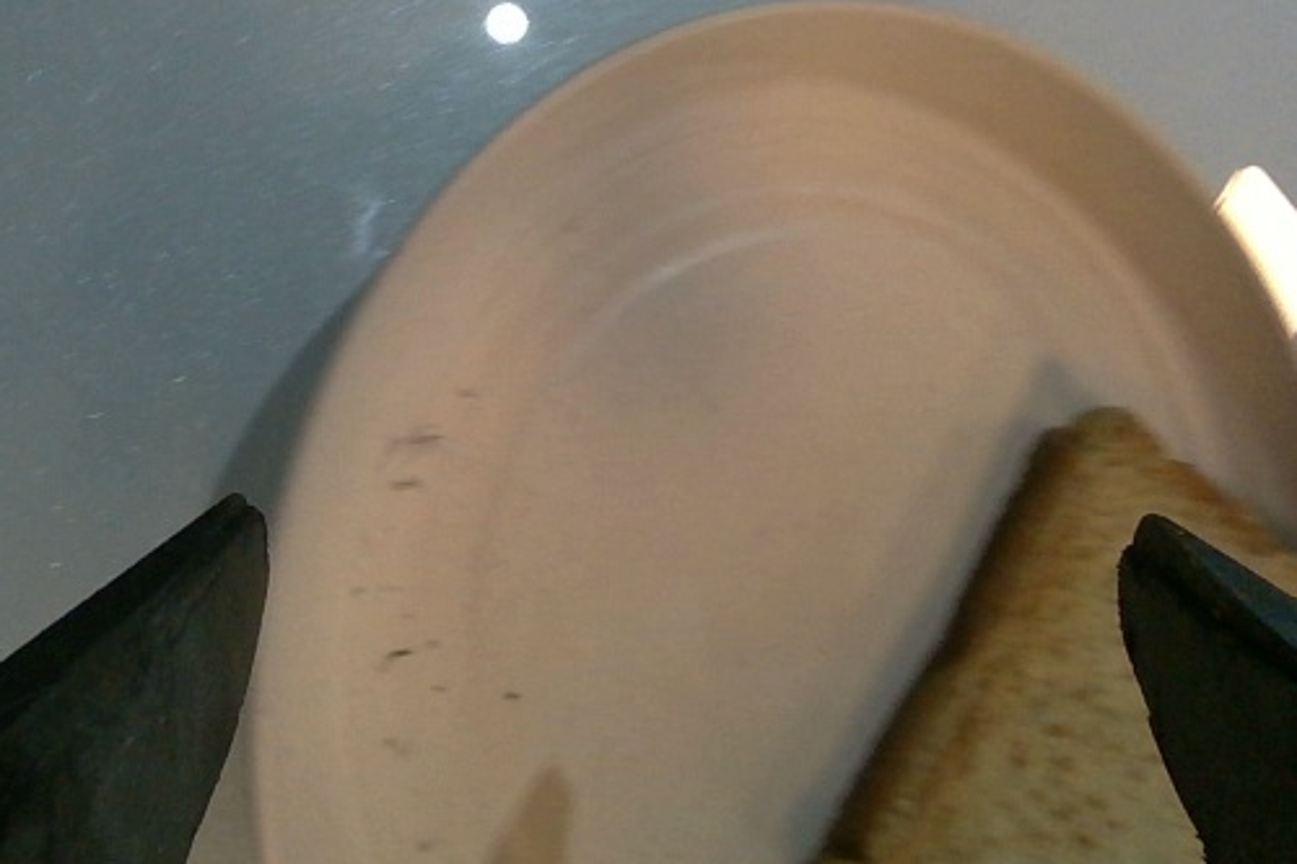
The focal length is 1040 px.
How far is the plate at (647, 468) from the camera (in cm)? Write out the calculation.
True size ≈ 12.9 cm
Opposite edges: (484, 151), (866, 753)
Apparent size = √((866 - 484)² + (753 - 151)²) = 713 px
Distance = focal length · true size / apparent size = 1040 · 12.9 / 713 = 18.8 cm
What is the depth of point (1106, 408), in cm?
21.8
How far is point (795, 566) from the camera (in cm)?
19.1
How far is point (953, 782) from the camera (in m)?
0.176
